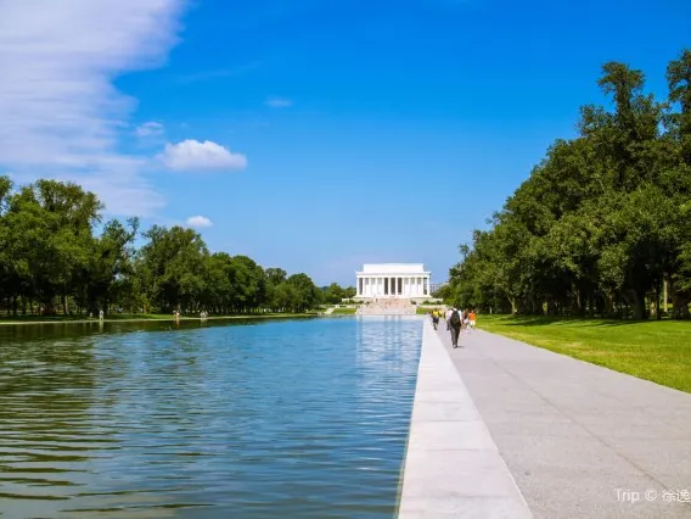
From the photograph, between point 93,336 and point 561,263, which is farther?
point 561,263

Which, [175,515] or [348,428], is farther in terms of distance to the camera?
[348,428]

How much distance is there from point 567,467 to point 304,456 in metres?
3.81

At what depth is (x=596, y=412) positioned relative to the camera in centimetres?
1257

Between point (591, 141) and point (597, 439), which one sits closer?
point (597, 439)

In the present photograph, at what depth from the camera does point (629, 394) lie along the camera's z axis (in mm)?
14919

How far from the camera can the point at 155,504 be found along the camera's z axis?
820 centimetres

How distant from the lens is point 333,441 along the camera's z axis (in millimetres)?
11639

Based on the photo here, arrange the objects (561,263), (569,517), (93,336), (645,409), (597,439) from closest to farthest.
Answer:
1. (569,517)
2. (597,439)
3. (645,409)
4. (93,336)
5. (561,263)

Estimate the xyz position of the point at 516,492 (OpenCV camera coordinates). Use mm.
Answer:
(1650, 2250, 7249)

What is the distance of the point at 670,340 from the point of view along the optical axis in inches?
1359

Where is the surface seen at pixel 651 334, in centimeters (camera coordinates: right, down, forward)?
(1645, 403, 4047)

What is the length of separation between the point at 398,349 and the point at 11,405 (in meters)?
21.9

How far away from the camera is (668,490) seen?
24.2 ft

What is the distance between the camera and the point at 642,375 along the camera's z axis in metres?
18.4

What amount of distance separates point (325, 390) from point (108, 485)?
375 inches

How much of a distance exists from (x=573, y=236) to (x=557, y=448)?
50406 mm

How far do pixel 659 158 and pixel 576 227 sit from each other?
8.02 metres

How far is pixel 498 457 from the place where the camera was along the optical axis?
882 centimetres

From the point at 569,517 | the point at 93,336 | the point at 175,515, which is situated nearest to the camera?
the point at 569,517

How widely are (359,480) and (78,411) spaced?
7980mm

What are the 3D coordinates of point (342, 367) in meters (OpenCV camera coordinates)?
(-0.10, 3.58, 24.88)

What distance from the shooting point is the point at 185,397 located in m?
17.1
